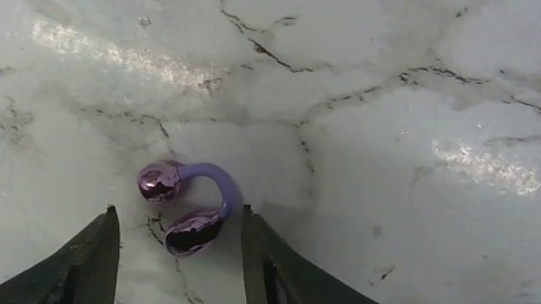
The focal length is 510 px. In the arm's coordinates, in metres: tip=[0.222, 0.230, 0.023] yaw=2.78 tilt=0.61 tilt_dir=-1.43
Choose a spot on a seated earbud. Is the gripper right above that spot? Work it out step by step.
Seated earbud: at (160, 181)
Where the gripper would land: (187, 215)
Gap right in the image ~ -0.008 m
Gap up in the image ~ 0.011 m
Image right, in the arm's axes = (cos(yaw), sin(yaw)) = (cos(2.78), sin(2.78)) = (-0.935, 0.354)
Image up, in the arm's axes = (-sin(yaw), cos(yaw)) = (-0.354, -0.935)
Move = gap right * image right + gap up * image up = -0.008 * (-0.935, 0.354) + 0.011 * (-0.354, -0.935) = (0.004, -0.013) m
Target = tip + move = (0.222, 0.230) + (0.004, -0.013) = (0.226, 0.217) m
Length of the move = sqrt(0.004**2 + (-0.013)**2) = 0.014 m
Lined up (within 0.02 m)? 0.014 < 0.02, so yes
